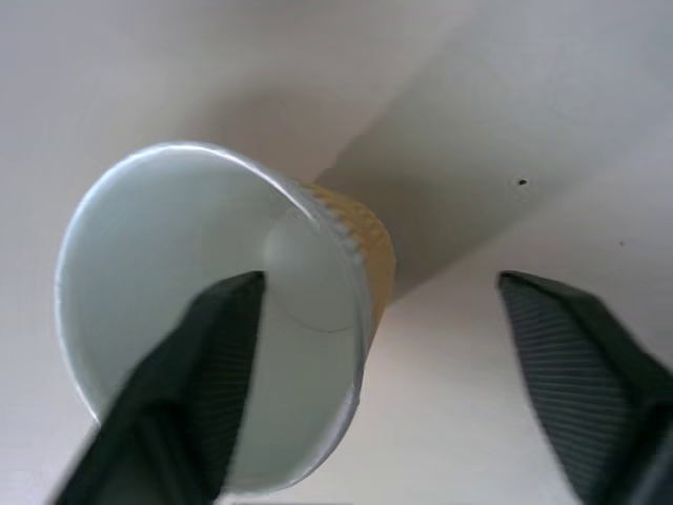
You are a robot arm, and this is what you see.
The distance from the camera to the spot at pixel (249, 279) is 9.6 cm.
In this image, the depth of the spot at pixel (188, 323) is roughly 7.2 cm.
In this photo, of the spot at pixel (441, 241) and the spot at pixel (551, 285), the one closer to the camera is the spot at pixel (551, 285).
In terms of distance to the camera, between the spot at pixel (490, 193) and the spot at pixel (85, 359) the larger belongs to the spot at pixel (490, 193).
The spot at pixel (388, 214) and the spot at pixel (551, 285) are 8.6 cm apart.
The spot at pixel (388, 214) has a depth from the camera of 16.6 cm.
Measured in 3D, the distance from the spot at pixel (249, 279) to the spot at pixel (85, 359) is 5.0 cm.
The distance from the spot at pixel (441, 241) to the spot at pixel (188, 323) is 11.2 cm.
